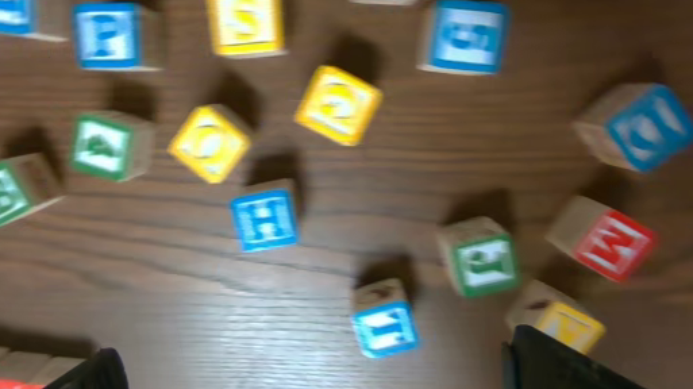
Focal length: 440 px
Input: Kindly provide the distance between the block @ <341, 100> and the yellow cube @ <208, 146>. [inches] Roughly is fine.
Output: Approx. 3 inches.
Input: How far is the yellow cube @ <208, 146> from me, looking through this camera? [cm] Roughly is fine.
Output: Approx. 22 centimeters.
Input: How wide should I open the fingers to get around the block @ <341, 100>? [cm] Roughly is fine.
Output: Approx. 3 centimeters.
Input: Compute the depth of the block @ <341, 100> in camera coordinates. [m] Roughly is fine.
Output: Approx. 0.21 meters.
